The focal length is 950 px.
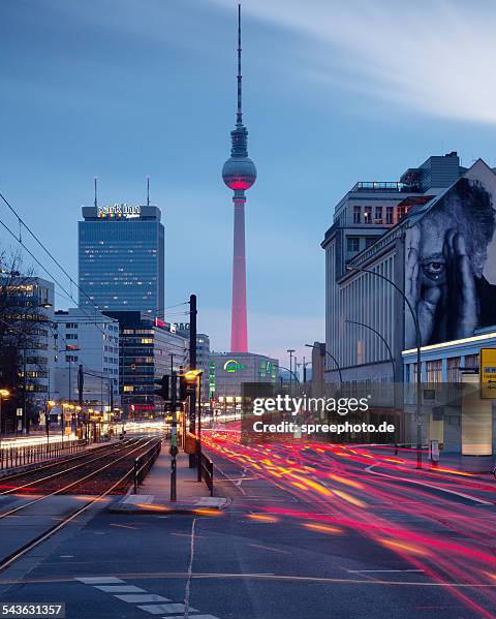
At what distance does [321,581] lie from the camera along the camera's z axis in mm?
16165

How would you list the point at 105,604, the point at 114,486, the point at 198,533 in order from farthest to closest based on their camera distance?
1. the point at 114,486
2. the point at 198,533
3. the point at 105,604

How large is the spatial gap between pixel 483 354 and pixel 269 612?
4191 cm

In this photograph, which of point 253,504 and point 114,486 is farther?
point 114,486

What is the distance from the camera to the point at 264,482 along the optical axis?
43.0 metres

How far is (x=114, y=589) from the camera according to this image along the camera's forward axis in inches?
596

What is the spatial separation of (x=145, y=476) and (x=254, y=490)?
8.50 m

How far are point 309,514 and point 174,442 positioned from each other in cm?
604

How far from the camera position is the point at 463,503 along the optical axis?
32675 mm

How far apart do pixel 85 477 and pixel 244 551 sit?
28.7 meters

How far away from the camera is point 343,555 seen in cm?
1937

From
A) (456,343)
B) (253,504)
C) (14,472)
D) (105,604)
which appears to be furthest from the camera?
(456,343)

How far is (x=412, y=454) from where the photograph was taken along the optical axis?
239 feet

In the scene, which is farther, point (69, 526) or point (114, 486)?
point (114, 486)

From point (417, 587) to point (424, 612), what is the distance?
203 cm

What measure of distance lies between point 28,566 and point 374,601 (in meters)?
6.66

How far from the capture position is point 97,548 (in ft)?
66.2

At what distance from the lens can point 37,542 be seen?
69.2 ft

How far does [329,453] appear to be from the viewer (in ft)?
249

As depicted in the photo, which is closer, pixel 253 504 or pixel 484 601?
pixel 484 601

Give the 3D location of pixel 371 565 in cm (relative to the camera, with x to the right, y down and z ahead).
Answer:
(233, 483, 1793)

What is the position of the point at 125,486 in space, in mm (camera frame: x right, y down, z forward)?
(-5222, 7536, 40538)

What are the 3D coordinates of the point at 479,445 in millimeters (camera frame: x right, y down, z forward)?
(16490, 9698, 67596)
